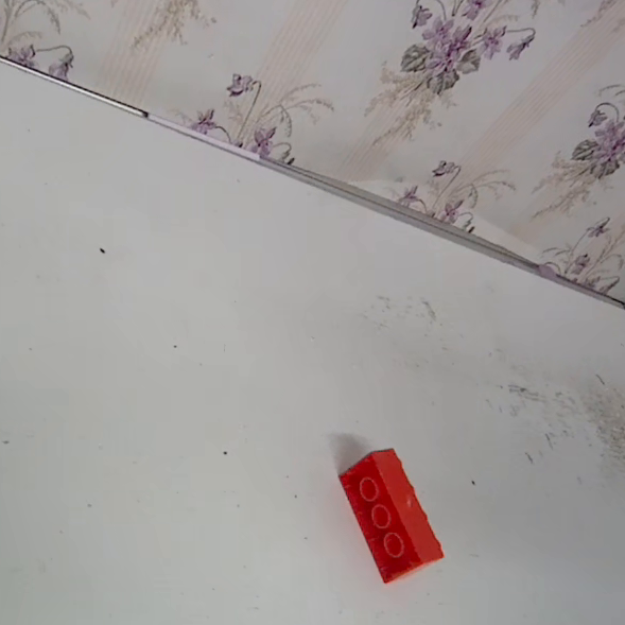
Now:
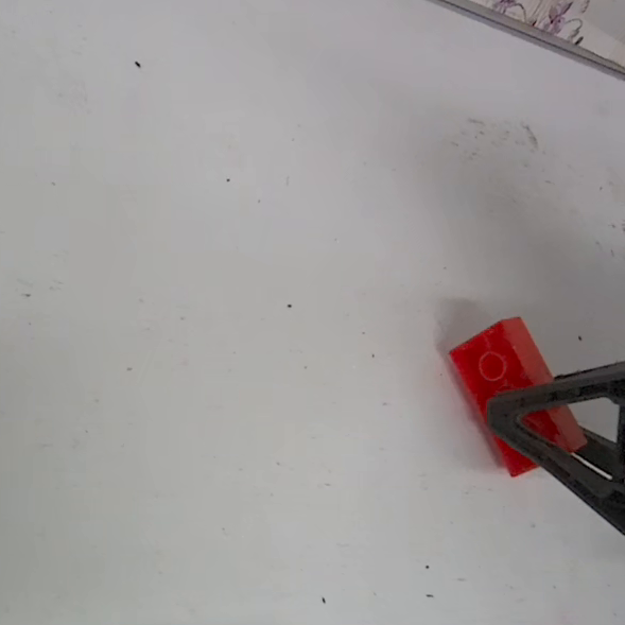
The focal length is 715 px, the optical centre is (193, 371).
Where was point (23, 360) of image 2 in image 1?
[1, 497]
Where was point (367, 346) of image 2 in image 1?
[291, 488]
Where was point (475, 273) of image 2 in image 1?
[384, 425]
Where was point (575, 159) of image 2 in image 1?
[468, 330]
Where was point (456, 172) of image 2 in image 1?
[367, 340]
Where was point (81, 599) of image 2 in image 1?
out of view
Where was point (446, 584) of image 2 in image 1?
out of view
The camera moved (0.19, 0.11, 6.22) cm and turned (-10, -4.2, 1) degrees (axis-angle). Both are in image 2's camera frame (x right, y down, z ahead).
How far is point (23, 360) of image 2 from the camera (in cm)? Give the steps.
Same point in image 1: (1, 497)
Lens distortion: small, but non-square pixels can throw off triangulation
Depth ≈ 27.0 cm
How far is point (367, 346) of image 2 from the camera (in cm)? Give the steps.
Same point in image 1: (291, 488)
Lens distortion: small, but non-square pixels can throw off triangulation
Depth ≈ 34.8 cm
